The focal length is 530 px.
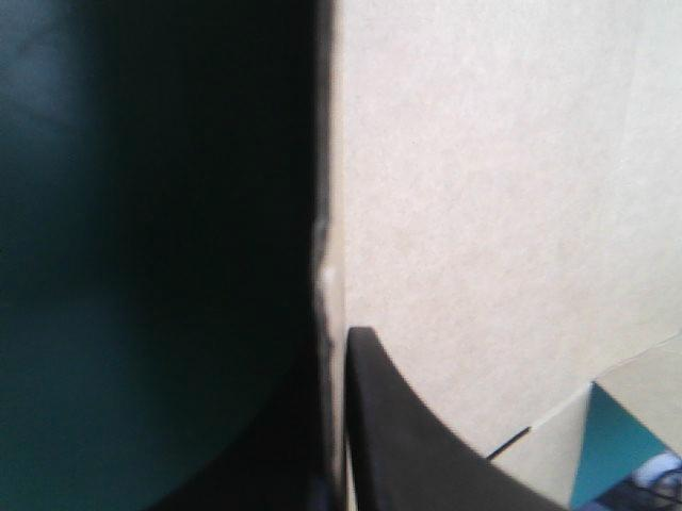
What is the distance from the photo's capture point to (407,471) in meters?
0.066

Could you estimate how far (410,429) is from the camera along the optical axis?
77 mm

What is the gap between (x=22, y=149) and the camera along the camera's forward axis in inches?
4.94

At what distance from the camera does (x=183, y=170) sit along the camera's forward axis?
14.6 centimetres

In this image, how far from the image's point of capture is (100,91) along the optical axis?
5.12 inches

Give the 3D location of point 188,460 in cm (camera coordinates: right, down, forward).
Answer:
(-4.9, 7.7, 17.6)

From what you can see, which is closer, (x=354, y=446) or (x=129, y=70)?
(x=354, y=446)

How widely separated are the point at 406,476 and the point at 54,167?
11.1 centimetres

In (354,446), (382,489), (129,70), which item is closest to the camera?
(382,489)

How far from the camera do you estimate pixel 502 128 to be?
20.6 centimetres

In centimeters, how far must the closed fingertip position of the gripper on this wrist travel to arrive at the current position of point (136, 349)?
6.9

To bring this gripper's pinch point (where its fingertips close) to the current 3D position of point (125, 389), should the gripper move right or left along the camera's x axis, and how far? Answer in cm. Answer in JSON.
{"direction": "left", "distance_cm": 6.4}

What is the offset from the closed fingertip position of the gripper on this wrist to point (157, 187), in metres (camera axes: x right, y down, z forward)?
(-0.050, -0.043, 0.024)

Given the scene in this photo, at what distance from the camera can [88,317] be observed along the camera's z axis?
145 millimetres

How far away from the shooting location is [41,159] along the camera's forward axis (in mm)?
128

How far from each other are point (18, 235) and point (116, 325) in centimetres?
3.6

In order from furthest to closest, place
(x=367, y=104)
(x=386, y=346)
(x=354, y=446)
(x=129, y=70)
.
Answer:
(x=386, y=346), (x=367, y=104), (x=129, y=70), (x=354, y=446)

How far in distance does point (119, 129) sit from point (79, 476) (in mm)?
104

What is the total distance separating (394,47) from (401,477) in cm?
13.8

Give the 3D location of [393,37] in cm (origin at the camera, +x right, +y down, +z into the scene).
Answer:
(1.8, -6.1, 16.8)

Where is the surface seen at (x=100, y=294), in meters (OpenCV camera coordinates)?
(-0.064, 0.018, 0.145)

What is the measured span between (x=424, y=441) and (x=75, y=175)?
10.7 cm

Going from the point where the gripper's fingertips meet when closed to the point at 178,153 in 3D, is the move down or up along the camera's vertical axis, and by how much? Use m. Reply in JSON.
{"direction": "up", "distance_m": 0.052}

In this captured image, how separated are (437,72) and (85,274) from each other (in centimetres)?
12.7

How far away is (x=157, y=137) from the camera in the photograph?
14.0 cm

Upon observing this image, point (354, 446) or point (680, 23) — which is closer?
point (354, 446)

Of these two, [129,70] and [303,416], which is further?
[129,70]
